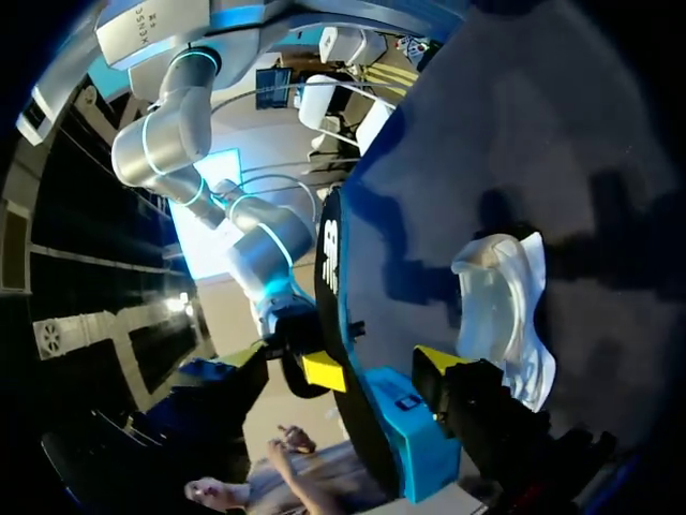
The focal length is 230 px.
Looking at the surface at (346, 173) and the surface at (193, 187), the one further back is the surface at (346, 173).
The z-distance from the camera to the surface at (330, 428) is 204.9 centimeters.
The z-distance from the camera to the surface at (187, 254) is 163.2 centimeters.
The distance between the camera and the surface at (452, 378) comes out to 6.9 centimeters.
